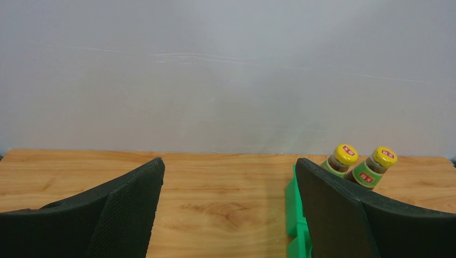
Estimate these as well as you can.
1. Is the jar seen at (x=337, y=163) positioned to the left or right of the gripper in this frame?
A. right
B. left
A
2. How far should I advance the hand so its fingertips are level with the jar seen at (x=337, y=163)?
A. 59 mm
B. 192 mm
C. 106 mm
C
